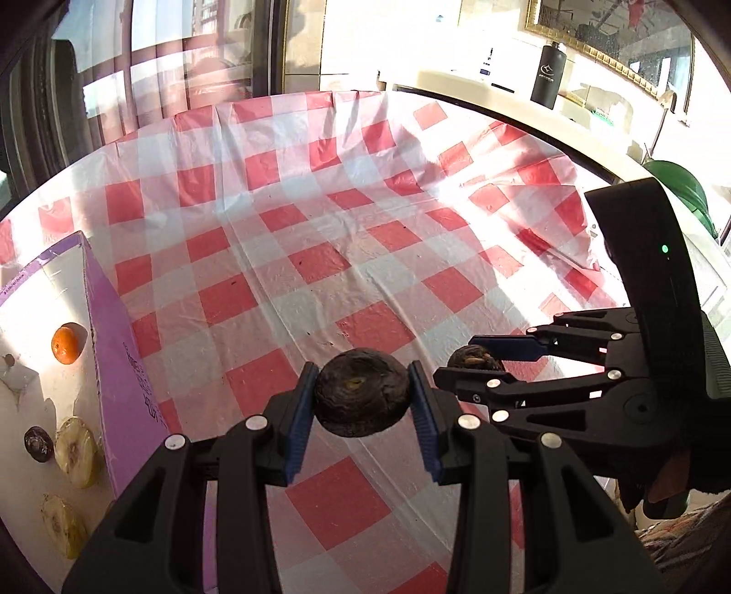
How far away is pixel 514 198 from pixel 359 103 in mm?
307

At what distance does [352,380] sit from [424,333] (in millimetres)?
175

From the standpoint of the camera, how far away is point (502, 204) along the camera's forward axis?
413 mm

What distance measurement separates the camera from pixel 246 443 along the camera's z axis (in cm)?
6.7

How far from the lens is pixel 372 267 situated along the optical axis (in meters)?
0.322

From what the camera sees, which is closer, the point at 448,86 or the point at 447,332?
the point at 447,332

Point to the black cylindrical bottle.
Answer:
(548, 76)

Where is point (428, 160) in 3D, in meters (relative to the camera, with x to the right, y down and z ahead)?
(0.117, -0.252, 0.454)

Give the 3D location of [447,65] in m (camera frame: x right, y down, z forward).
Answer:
(0.261, -0.736, 0.622)

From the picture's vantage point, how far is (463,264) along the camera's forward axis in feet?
1.131

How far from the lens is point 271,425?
0.250 ft

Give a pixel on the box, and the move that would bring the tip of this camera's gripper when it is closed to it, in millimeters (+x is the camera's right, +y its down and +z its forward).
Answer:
[133, 379], offset (-158, 19, 9)

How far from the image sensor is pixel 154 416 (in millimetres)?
143

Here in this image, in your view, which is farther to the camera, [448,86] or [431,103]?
[448,86]

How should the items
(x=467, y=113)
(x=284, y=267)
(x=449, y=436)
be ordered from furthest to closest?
(x=467, y=113) → (x=284, y=267) → (x=449, y=436)

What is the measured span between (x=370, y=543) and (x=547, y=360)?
250 mm

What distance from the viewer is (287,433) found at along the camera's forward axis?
74 mm

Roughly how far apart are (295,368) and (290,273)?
0.117m

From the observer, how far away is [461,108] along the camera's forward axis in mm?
395
